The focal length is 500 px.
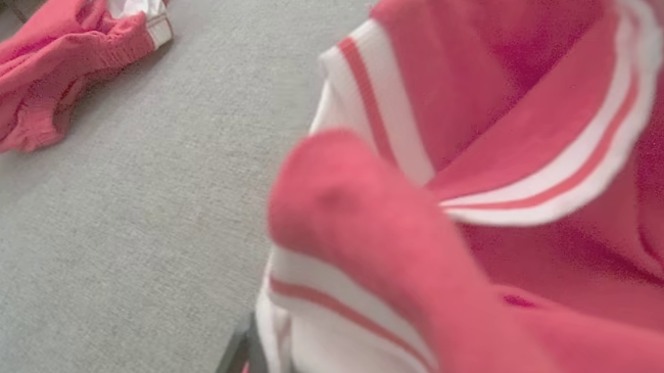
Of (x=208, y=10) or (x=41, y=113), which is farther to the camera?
(x=208, y=10)

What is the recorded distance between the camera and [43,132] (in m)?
0.334

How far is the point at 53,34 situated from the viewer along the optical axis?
1.087 ft

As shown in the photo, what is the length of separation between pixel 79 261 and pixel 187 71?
0.506 ft

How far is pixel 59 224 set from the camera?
297mm

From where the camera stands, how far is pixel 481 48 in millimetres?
122

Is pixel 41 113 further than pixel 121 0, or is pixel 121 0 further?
pixel 121 0

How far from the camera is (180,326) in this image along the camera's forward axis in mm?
207

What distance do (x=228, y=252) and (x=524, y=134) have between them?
143mm

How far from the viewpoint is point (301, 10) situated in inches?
13.80

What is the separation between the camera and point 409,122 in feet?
0.395

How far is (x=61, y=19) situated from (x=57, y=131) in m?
0.070

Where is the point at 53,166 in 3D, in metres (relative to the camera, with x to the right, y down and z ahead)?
(-0.197, -0.016, 0.345)

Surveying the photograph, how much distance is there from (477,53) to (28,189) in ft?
1.082

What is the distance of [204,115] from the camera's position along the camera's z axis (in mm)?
306

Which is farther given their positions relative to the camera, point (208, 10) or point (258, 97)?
point (208, 10)

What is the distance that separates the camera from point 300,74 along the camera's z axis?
0.971 feet

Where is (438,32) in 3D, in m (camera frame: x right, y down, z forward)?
(0.022, -0.033, 0.120)

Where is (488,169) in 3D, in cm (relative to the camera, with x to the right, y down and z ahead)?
(3.4, -0.3, 11.8)

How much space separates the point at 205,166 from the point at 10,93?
15.6cm

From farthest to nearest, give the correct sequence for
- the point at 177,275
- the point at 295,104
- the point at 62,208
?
the point at 62,208, the point at 295,104, the point at 177,275

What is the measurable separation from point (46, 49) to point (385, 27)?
0.281 m

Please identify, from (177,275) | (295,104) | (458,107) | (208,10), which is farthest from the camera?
(208,10)
